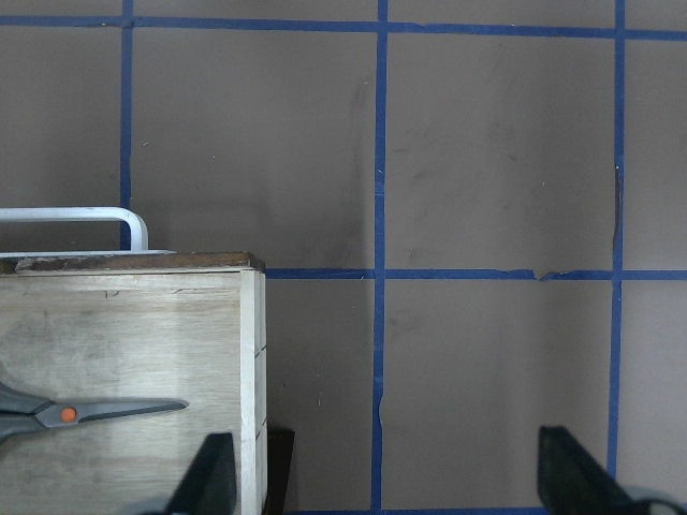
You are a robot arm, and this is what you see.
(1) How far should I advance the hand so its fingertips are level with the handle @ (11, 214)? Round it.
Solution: about 17 cm
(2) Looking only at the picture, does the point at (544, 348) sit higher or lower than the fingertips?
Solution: higher
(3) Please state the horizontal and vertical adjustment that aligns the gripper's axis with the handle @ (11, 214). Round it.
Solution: 23 cm left, 7 cm up
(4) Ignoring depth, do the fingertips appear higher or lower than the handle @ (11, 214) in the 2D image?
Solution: lower
